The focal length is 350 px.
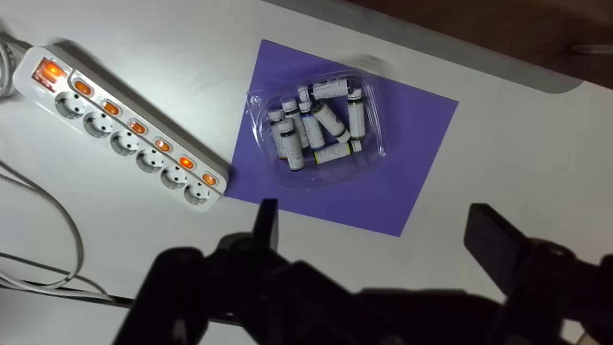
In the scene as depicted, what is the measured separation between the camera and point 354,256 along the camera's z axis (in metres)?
0.67

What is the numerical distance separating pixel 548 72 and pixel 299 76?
0.40 metres

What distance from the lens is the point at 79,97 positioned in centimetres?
48.4

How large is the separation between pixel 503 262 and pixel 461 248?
1.971 ft

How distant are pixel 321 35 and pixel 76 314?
0.67 m

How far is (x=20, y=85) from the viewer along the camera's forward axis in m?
0.47

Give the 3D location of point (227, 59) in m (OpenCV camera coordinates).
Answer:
(-0.118, -0.168, 0.514)

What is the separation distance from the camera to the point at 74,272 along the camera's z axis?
0.62 metres

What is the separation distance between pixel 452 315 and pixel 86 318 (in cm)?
77.6

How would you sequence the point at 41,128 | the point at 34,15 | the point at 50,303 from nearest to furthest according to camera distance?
1. the point at 34,15
2. the point at 41,128
3. the point at 50,303

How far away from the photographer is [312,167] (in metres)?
0.57

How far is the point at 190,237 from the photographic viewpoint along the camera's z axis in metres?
0.62

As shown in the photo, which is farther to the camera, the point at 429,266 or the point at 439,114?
the point at 429,266

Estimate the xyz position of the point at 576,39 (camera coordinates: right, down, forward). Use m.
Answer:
(1.082, -0.544, 1.421)

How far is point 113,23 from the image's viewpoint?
486 millimetres

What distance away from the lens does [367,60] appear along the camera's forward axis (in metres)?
0.53

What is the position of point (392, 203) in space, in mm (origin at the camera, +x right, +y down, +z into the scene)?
(151, 52, 627)

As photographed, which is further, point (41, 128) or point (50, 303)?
point (50, 303)

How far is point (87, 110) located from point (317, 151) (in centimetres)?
33.3

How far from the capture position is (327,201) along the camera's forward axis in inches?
24.18

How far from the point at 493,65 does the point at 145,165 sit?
562 millimetres

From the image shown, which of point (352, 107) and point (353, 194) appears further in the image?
point (353, 194)

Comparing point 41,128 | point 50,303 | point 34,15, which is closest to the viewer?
point 34,15
